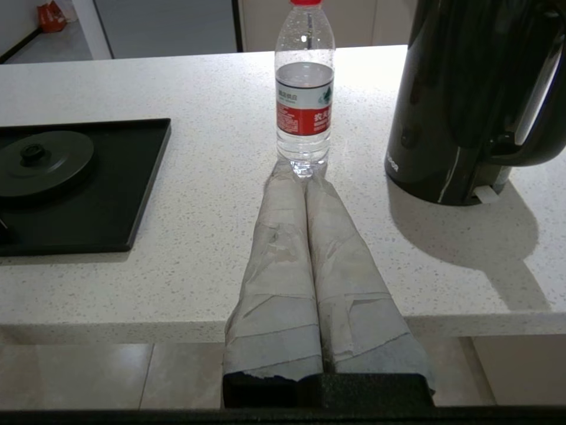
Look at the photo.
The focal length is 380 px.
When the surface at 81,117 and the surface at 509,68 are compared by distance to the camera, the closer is the surface at 509,68.
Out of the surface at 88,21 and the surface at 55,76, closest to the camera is the surface at 55,76.
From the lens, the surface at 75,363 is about 46.8 inches away.
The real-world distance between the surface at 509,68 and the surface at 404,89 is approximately 3.9 inches.
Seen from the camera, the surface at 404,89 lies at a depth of 15.1 inches.
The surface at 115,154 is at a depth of 19.3 inches.
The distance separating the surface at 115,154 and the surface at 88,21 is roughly 63.0 inches.
